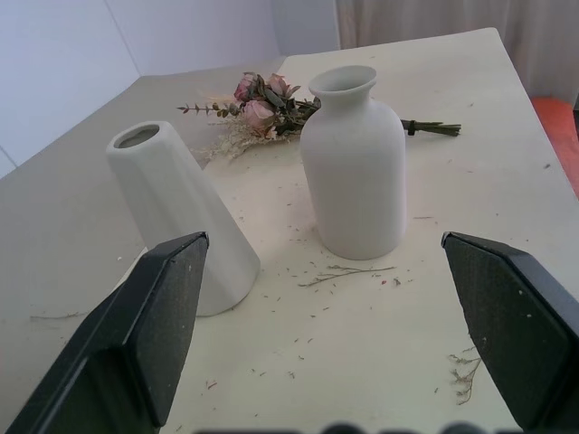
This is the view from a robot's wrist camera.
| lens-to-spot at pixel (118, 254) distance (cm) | 36.9 |
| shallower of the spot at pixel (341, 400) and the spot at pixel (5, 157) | spot at pixel (341, 400) |
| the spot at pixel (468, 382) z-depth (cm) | 20.9 |
